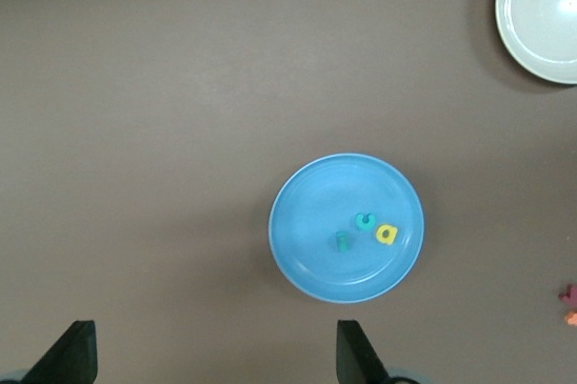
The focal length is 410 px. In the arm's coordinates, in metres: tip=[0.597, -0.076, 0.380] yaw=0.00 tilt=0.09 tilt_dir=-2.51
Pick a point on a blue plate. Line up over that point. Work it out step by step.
Blue plate: at (346, 225)
Spot straight below the gripper: (256, 181)
Gap right in the image ≈ 0.119 m
Gap up in the image ≈ -0.061 m
Image right, in the arm's axes = (cos(yaw), sin(yaw)) = (cos(0.00), sin(0.00)) = (1.000, 0.000)
Image up, in the arm's axes = (-sin(yaw), cos(yaw)) = (0.000, 1.000)
Move = gap right × image right + gap up × image up = 0.119 × (1.000, 0.000) + (-0.061) × (0.000, 1.000) = (0.119, -0.061) m
New position = tip + move = (0.597, -0.076) + (0.119, -0.061) = (0.716, -0.137) m
Length of the move = √(0.119² + (-0.061)²) = 0.134 m
Already lined up (within 0.02 m)? 0.134 ≥ 0.02, so no
